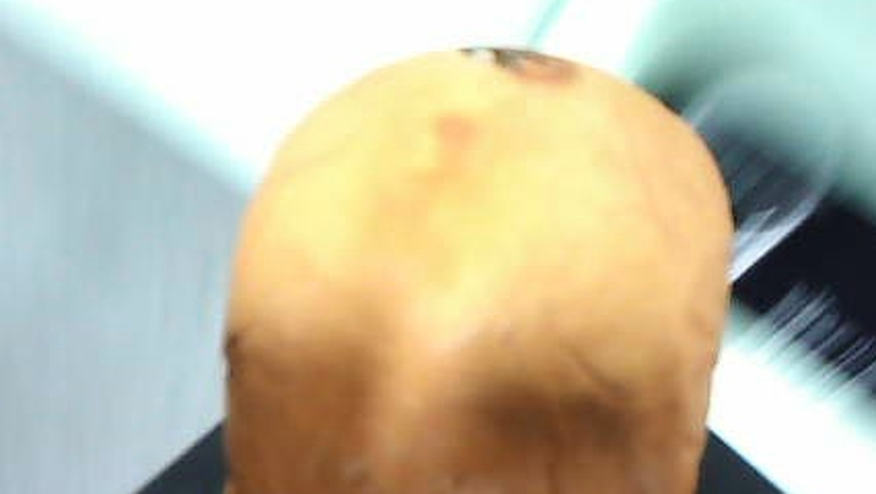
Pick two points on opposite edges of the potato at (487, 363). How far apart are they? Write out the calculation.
Physical size ≈ 4.1 cm
Edge pixels: (228, 360), (712, 367)
Size in pixels = √((712 - 228)² + (367 - 360)²) = 484 px
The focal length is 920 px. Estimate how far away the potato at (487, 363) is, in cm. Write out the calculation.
Depth = focal length × physical size / size in pixels = 920 × 4.1 / 484 = 7.8 cm
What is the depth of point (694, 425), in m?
0.077
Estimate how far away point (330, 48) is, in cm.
17.7
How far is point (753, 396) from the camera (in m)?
0.212
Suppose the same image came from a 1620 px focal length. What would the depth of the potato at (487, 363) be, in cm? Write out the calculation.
Depth = focal length × physical size / size in pixels = 1620 × 4.1 / 484 = 13.7 cm
